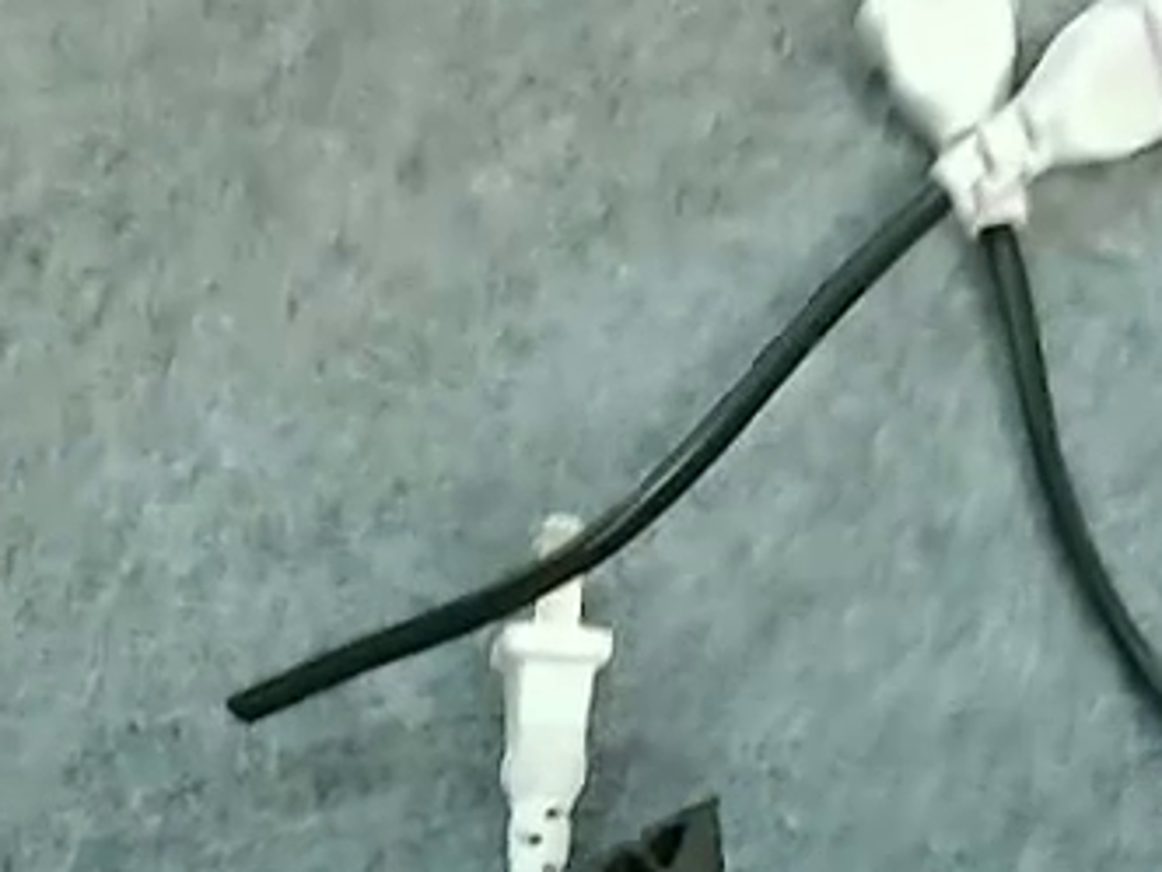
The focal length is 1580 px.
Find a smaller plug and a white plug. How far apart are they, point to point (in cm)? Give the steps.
Smaller plug: pixel (936, 29), depth ~ 22.9 cm
White plug: pixel (1114, 89), depth ~ 21.7 cm
Gap in the image plane ~ 2.7 cm
Depth gap = 22.9 - 21.7 = 1.2 cm
Total distance = sqrt(gap in the image plane**2 + depth gap**2) = sqrt(2.7**2 + 1.2**2) = 3.0 cm
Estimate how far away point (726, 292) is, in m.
0.24
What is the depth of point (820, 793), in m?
0.21
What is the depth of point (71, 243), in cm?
25.7
